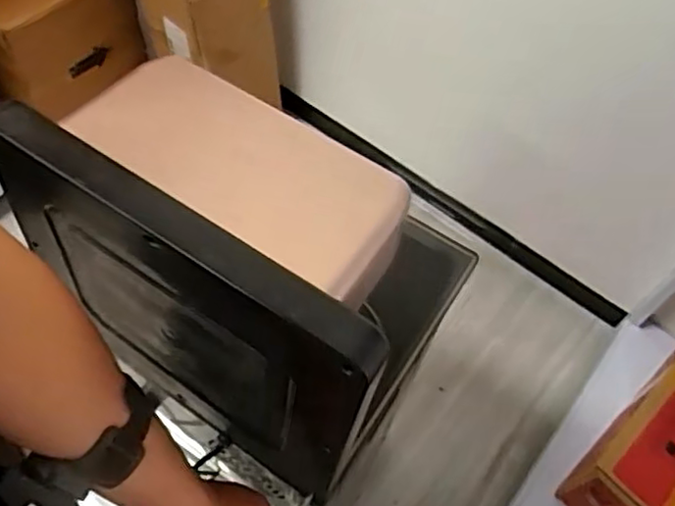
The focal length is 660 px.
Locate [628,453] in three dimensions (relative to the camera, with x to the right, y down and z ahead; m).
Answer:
(0.469, 0.323, 1.089)

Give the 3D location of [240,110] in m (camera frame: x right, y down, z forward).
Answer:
(-0.070, -0.103, 0.469)

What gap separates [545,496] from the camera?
1.295 meters

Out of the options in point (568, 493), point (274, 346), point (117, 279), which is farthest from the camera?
point (568, 493)

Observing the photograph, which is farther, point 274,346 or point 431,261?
point 431,261

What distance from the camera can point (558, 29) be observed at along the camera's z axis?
1.259 meters

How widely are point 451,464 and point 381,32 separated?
3.164ft

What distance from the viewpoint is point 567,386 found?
5.010ft

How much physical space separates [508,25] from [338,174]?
1.046m

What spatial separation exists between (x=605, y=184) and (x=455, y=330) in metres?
0.456

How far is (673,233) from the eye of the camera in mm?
1351

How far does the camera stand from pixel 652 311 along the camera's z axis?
4.696 feet

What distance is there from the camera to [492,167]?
1.546 m

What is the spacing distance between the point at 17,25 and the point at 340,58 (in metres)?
0.745

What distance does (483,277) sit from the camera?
5.279 ft

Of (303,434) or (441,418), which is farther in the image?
(441,418)

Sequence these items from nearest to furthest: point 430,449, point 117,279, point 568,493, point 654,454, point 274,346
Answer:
point 274,346, point 117,279, point 654,454, point 568,493, point 430,449

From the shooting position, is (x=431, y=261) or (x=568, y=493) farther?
(x=568, y=493)

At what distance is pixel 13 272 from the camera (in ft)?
1.153

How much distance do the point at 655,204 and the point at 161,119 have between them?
116.3 centimetres

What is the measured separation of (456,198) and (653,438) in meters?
0.715

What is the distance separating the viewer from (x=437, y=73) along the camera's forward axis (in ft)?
4.942

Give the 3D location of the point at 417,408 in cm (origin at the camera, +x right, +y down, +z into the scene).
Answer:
(17.6, 34.4, 147.8)
